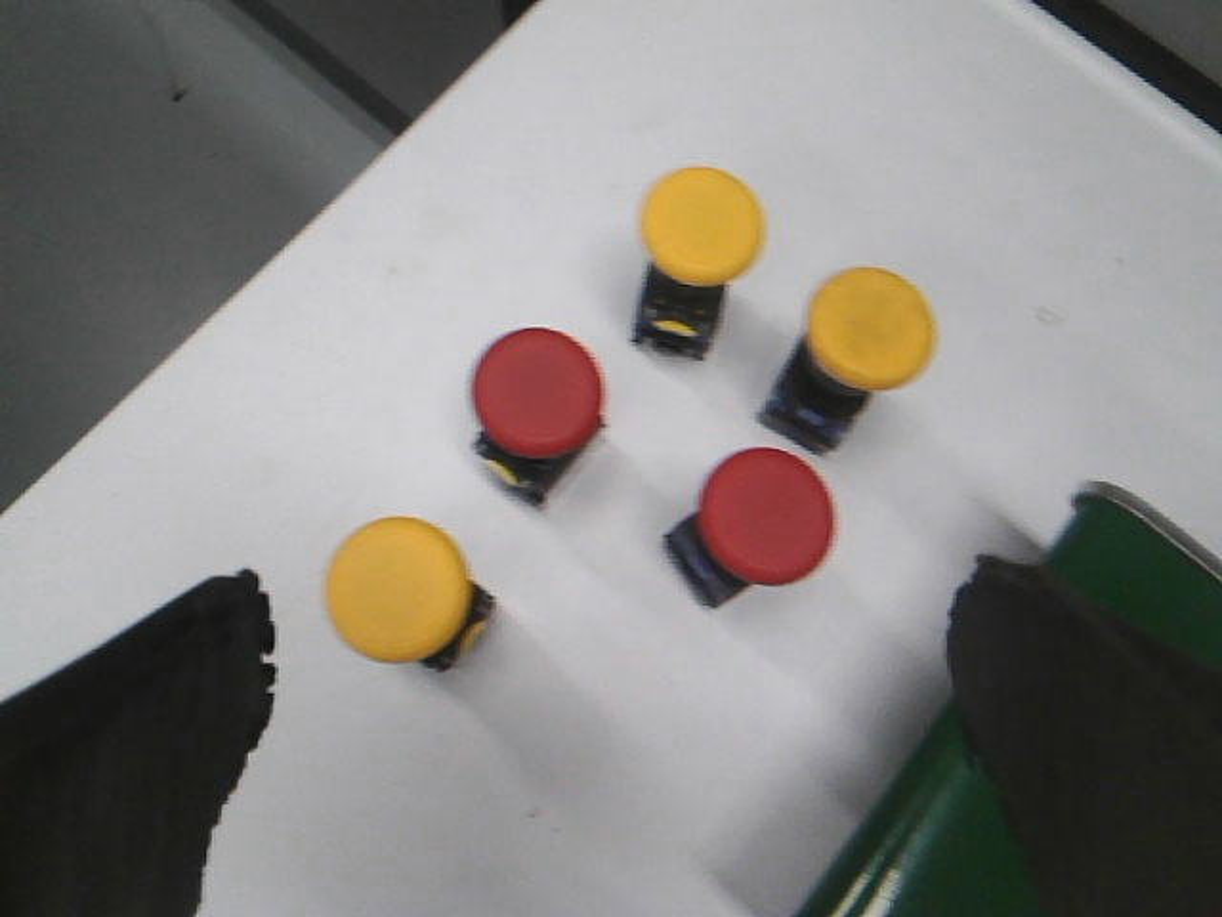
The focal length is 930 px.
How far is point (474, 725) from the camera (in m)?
0.310
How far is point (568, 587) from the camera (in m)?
0.323
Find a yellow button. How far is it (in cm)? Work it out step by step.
Location: (701, 218)
Endpoints: (642, 226), (762, 226)
Span in the image = 762 − 642 = 120 px
Actual span ≈ 3.6 cm
Depth = focal length × actual span / span in the image = 930 × 3.6 / 120 = 27.9 cm
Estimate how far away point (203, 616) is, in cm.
8.9
